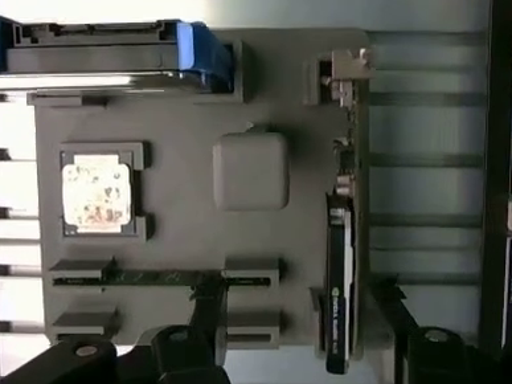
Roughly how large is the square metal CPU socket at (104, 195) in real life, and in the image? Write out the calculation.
Real size ≈ 6.0 cm
Edge pixels: (103, 144), (105, 238)
Apparent size = √((105 − 103)² + (238 − 144)²) = 94 px
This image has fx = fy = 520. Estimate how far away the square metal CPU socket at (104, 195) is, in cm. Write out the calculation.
Depth = focal length × real size ÷ apparent size = 520 × 6.0 ÷ 94 = 33.2 cm
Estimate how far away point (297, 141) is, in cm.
34.2
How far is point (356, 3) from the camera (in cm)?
33.9
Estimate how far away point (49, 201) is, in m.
0.343
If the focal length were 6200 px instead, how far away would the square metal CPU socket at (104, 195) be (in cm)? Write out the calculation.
Depth = focal length × real size ÷ apparent size = 6200 × 6.0 ÷ 94 = 395.7 cm
